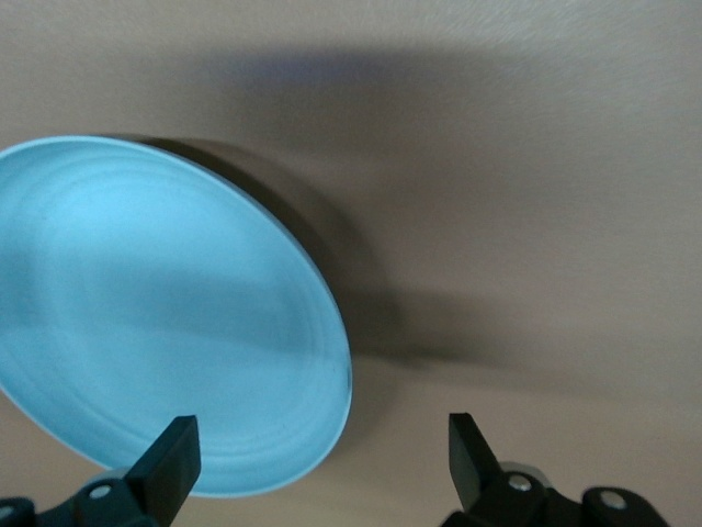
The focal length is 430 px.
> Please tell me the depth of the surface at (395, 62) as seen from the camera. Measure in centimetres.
15.1
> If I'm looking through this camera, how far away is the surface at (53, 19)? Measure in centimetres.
16.5
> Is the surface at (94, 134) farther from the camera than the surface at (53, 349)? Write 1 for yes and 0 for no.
0
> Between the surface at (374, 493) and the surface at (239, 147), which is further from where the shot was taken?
surface at (374, 493)
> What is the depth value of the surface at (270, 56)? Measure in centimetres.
15.7
